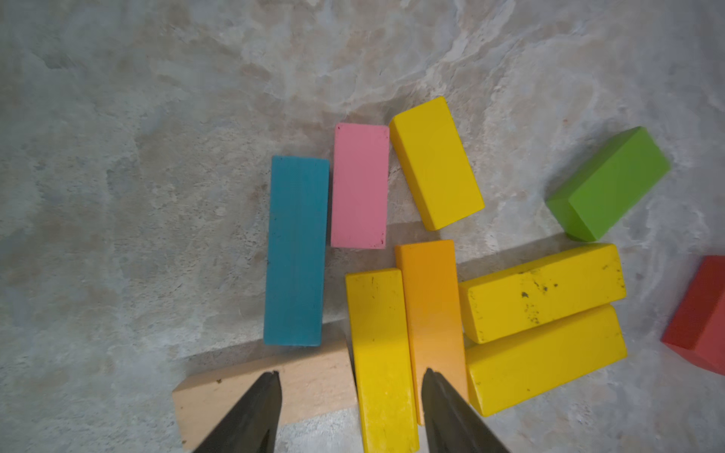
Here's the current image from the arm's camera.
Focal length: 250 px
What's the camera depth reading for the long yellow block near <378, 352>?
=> 12.9 cm
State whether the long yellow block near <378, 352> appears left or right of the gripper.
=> right
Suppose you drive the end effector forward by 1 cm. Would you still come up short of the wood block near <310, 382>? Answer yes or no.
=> yes
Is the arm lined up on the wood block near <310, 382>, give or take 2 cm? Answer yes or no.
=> no
